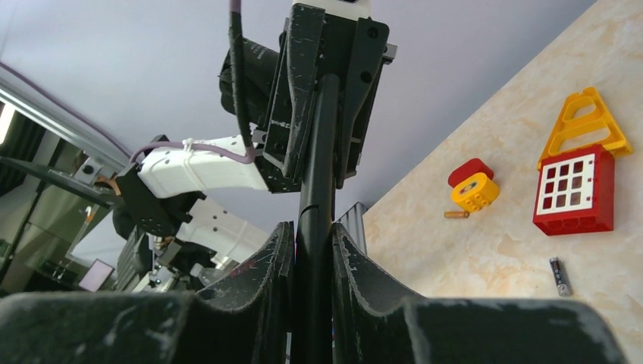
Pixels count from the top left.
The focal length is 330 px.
Is it the case that the slim black bar near <321, 152> is closer to the camera than the spot at pixel <337, 247>? Yes or no?
No
Tell me the distance from the viewpoint to the spot at pixel <331, 191>.
Depth: 140 millimeters.
Measured from the camera, is the spot at pixel <456, 67> farther than the spot at pixel <450, 192>? Yes or no?
Yes
Which is the far one, the spot at pixel <302, 219> or the spot at pixel <158, 224>?
The spot at pixel <158, 224> sits farther back.
Measure the spot at pixel <302, 219> to the slim black bar near <321, 152>, straight line.
Somewhere around 38 millimeters.
Determine whether the spot at pixel <601, 240> is positioned at a distance of less than 800 millimeters from the camera. Yes or no?
Yes
